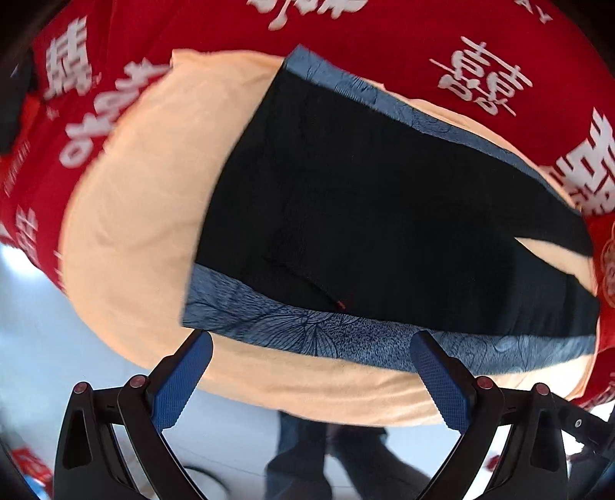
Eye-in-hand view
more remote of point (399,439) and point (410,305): Point (399,439)
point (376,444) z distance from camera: 16 inches
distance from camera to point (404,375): 9 inches
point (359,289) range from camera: 8 inches
